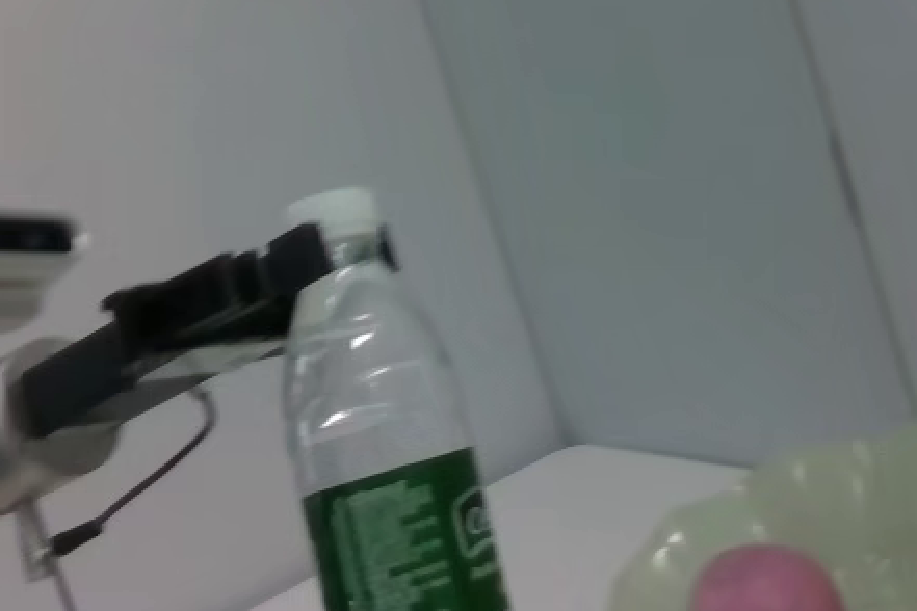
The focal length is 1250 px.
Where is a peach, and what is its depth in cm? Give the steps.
Position in the image: (766, 593)
Endpoints: (695, 585), (834, 585)
Span in pixels = 834 - 695 = 139 px
True span ≈ 5.9 cm
Depth = focal length × true span / span in pixels = 1250 × 5.9 / 139 = 53.1 cm
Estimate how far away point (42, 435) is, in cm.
47.0
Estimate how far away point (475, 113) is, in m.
1.002
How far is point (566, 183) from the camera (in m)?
0.919
